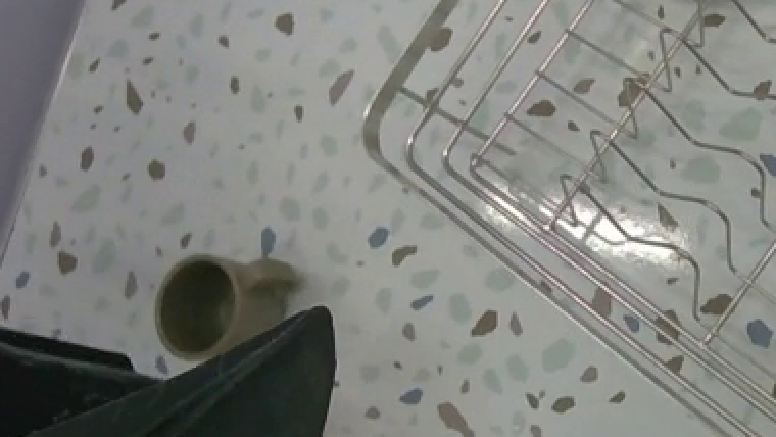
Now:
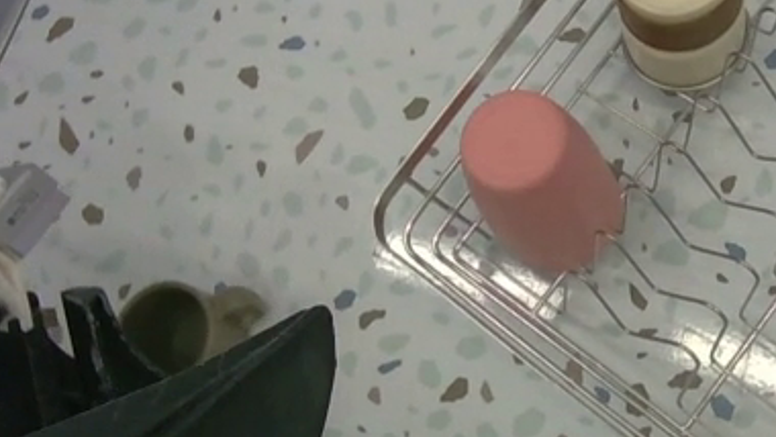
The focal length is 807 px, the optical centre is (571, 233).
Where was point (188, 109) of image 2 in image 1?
[233, 61]
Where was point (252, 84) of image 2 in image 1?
[288, 31]
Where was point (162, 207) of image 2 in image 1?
[214, 158]
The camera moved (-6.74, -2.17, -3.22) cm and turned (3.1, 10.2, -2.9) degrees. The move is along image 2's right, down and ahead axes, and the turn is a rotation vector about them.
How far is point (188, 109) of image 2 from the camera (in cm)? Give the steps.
Match in image 1: (233, 61)
Lens distortion: small
With the camera's turn undone = (233, 61) rotated by (-3.1, -10.2, 2.9) degrees = (63, 70)
Parallax in x = 63 - 188 = -125 px
Pixels from centre = 63 - 571 = -508 px
Depth = (focal length × move right - pixels from centre × move ahead) / parallax = (807 × (-6.74) - (-508) × (-3.22)) / (-125) = (-5439.18 - 1635.76) / (-125) = -7074.94 / (-125) = 56.6 cm
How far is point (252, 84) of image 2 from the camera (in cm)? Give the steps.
Match in image 1: (288, 31)
Lens distortion: small
With the camera's turn undone = (288, 31) rotated by (-3.1, -10.2, 2.9) degrees = (130, 44)
Parallax in x = 130 - 252 = -122 px
Pixels from centre = 130 - 571 = -441 px
Depth = (focal length × move right - pixels from centre × move ahead) / parallax = (807 × (-6.74) - (-441) × (-3.22)) / (-122) = (-5439.18 - 1420.02) / (-122) = -6859.2 / (-122) = 56.2 cm
